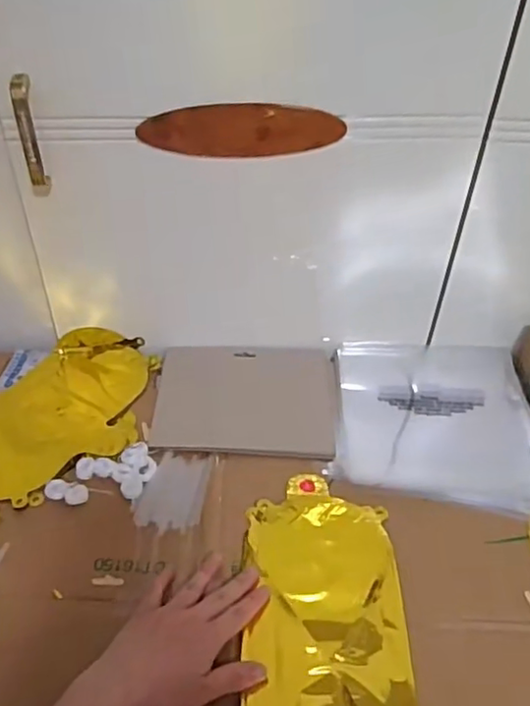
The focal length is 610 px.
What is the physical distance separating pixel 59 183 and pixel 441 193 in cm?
40.4

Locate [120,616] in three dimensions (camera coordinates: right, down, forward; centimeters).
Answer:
(-12.4, 22.5, 50.3)

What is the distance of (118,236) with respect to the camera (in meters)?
0.666

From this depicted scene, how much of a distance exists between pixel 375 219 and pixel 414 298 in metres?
0.109

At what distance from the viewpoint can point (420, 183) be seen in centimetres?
67.2

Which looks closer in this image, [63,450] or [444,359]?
[63,450]

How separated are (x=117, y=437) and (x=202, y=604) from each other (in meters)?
0.218

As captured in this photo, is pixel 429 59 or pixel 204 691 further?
pixel 429 59

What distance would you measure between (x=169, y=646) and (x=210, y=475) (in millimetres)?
189

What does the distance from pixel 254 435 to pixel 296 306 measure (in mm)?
180

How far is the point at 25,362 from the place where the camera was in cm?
74.3

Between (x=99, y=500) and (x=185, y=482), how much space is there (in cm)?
8.5

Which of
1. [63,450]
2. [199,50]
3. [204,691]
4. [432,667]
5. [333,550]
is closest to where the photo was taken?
[204,691]

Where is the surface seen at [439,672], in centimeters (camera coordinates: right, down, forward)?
(13.6, 25.1, 47.8)

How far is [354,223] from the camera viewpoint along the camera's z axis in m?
0.708

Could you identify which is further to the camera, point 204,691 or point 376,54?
point 376,54

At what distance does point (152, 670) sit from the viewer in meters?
0.431

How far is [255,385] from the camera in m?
0.725

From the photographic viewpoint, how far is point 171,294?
71.4 centimetres

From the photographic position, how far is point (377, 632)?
492mm

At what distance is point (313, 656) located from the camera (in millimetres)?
473

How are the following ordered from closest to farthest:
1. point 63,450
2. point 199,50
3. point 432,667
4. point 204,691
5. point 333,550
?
1. point 204,691
2. point 432,667
3. point 333,550
4. point 63,450
5. point 199,50

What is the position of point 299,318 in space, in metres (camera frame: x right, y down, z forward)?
(0.041, -0.041, 0.762)
